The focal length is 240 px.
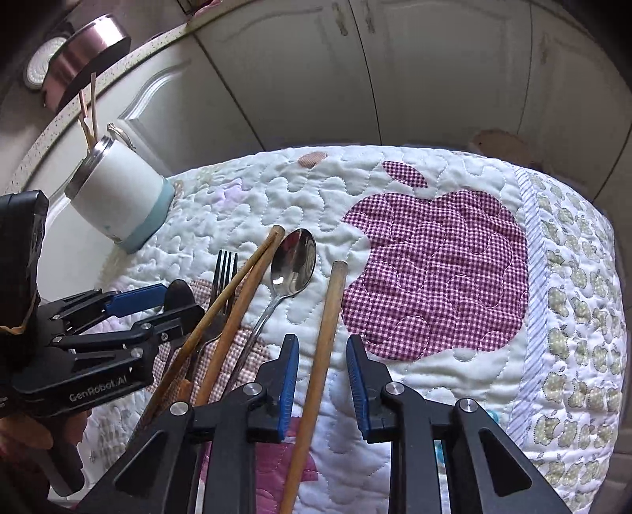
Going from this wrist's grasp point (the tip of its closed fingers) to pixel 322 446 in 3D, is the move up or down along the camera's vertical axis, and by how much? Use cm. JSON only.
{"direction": "down", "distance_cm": 5.1}

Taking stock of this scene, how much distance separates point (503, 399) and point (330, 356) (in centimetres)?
10.1

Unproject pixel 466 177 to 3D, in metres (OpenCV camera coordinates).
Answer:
(0.107, -0.074, 0.141)

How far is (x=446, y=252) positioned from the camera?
130 mm

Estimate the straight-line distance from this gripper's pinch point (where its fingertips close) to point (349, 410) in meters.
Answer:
0.04

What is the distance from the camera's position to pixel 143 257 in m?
0.22

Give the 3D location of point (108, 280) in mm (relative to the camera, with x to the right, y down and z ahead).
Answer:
(-280, -1, 236)

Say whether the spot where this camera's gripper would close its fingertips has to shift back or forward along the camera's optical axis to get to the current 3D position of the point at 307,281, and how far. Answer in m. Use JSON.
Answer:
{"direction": "forward", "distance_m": 0.020}

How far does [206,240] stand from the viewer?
191mm

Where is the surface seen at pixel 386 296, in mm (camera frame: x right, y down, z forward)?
(38, 9, 133)

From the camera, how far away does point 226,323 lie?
150mm

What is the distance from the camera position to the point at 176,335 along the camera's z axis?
0.13 m

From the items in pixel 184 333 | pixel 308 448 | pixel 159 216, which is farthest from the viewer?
pixel 159 216

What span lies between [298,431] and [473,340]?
105 mm

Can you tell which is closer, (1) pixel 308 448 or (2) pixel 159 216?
(1) pixel 308 448

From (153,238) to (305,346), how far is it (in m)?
0.22

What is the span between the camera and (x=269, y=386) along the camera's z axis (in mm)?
82

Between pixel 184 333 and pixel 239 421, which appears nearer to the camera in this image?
pixel 239 421

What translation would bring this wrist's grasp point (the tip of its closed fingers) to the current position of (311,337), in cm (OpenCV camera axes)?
(-0.5, -0.4, 0.7)

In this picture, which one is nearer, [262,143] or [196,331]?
[196,331]

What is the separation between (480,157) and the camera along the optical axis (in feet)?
0.48

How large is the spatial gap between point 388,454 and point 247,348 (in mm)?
103

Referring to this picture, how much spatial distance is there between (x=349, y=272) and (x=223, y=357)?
96mm

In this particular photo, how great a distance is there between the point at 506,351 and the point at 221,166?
0.982 feet

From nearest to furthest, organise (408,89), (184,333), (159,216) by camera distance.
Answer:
(184,333)
(159,216)
(408,89)

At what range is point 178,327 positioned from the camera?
13.5 cm

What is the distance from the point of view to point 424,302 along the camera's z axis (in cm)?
12.3
